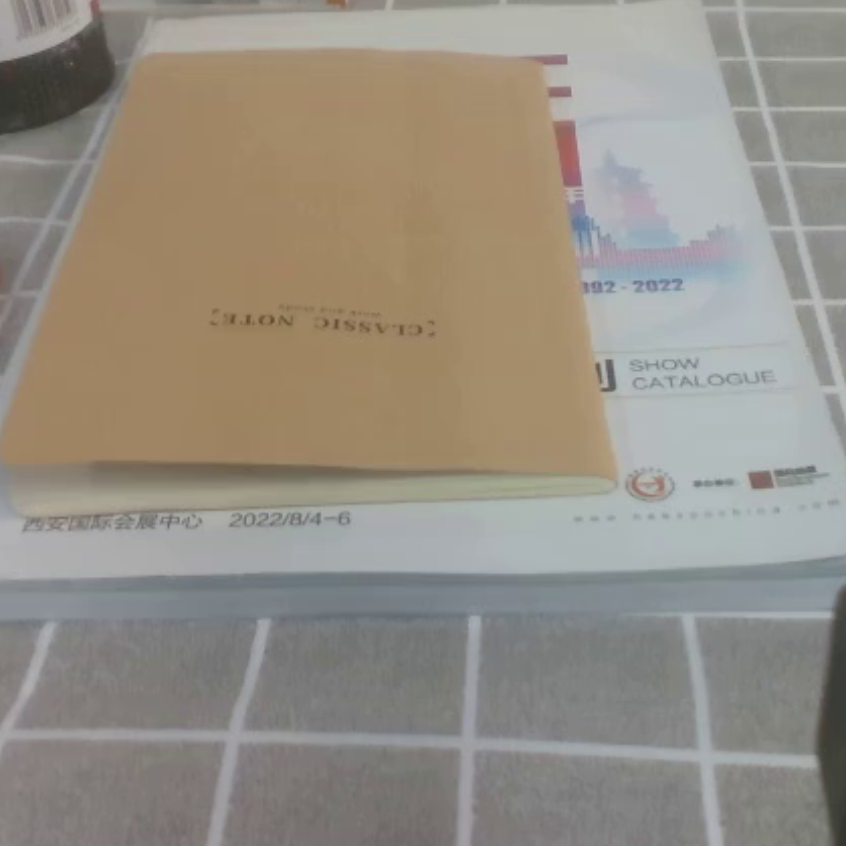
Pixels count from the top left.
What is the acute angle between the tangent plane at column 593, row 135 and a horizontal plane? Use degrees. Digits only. 1
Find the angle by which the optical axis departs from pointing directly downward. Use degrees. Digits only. 48
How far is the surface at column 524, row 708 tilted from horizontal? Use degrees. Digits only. 0
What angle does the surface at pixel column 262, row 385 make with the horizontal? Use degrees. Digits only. 5
